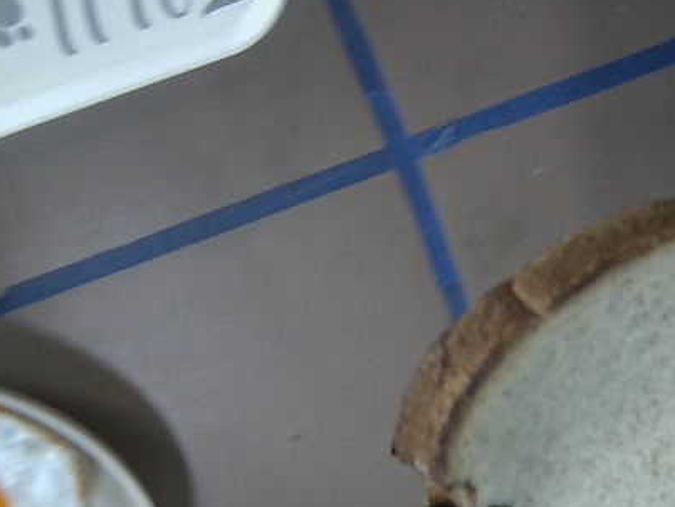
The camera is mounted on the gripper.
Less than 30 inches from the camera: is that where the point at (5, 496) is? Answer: yes
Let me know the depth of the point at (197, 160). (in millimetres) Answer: It's roughly 318 millimetres from the lens.
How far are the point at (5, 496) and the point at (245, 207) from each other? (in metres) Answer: roughly 0.158 metres
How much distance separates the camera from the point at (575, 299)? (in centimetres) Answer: 14.5 centimetres from the camera.
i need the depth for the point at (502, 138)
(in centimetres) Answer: It's roughly 31.5 centimetres from the lens.
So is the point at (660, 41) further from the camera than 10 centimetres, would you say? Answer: yes
